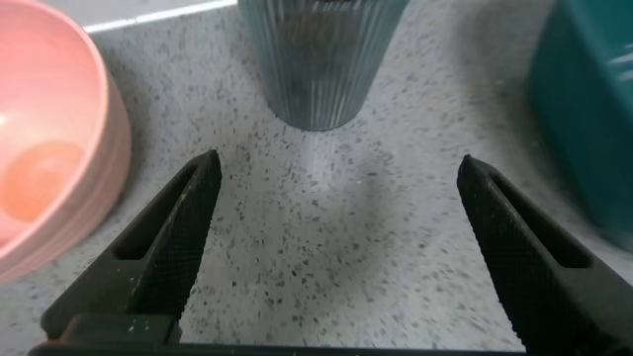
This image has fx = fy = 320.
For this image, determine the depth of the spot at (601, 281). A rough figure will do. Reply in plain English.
The depth of the spot at (601, 281) is 7 cm.
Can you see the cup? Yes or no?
Yes.
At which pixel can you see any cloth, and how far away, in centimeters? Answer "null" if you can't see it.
null
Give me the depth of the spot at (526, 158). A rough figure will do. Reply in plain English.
The distance between the lens and the spot at (526, 158) is 21 cm.
